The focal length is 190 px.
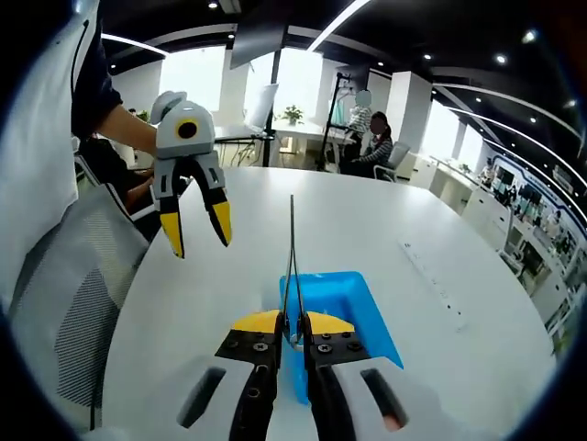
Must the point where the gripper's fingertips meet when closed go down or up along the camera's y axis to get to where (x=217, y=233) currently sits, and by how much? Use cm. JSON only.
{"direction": "up", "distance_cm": 5.1}

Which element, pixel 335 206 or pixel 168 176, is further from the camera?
pixel 335 206

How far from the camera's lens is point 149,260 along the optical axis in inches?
11.05

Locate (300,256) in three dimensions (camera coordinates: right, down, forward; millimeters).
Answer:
(11, 60, 360)

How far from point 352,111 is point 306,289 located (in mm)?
2053

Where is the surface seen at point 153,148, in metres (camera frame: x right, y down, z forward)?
(-0.213, -0.115, 0.220)

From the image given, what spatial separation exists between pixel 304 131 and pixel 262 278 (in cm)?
217.4

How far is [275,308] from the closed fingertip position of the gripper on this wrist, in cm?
15.2

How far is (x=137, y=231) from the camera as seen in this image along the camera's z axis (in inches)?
11.37

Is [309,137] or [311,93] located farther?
[311,93]

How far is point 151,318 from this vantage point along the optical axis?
19.7 cm

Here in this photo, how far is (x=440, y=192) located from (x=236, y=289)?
3.306m

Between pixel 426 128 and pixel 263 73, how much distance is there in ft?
12.929

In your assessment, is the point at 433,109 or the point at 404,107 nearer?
the point at 404,107

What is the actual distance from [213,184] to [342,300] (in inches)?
9.87

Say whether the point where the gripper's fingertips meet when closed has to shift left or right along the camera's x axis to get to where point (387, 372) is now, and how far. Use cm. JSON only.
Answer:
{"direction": "right", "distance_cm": 2.9}

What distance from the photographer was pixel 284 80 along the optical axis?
3.167 meters

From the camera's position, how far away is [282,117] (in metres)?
2.856

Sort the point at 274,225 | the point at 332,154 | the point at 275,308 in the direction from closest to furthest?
the point at 275,308 < the point at 274,225 < the point at 332,154

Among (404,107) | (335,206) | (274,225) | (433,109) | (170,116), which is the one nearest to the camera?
(170,116)

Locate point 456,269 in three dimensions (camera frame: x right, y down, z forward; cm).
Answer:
(43.3, 12.1, 37.6)

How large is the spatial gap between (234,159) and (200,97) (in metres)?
1.858

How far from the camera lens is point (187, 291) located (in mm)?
254

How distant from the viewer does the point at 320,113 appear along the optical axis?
3.648m

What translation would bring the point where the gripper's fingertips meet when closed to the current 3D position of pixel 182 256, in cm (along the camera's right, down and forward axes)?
(-11.6, -2.9, 4.5)

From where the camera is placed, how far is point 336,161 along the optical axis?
231.0 cm

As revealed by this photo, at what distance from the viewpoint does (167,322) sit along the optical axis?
0.663 ft
